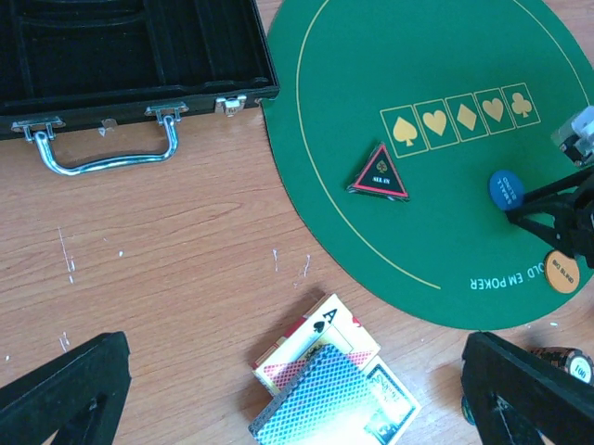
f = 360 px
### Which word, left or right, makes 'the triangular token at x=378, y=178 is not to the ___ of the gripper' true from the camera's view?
Left

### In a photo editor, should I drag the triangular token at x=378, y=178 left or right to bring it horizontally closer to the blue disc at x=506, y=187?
Right

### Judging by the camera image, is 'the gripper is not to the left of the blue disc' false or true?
False

